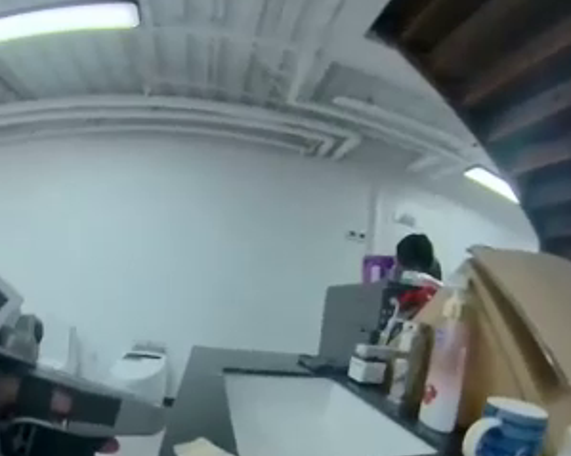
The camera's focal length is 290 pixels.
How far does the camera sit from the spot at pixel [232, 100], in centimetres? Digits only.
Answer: 277.7
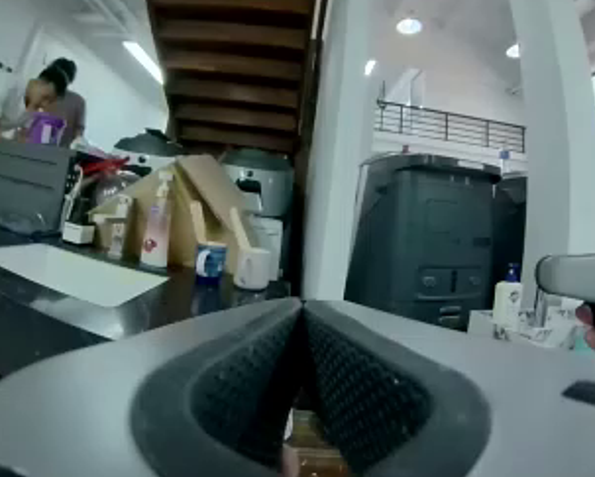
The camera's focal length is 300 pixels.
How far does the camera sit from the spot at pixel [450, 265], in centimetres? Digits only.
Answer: 113.2
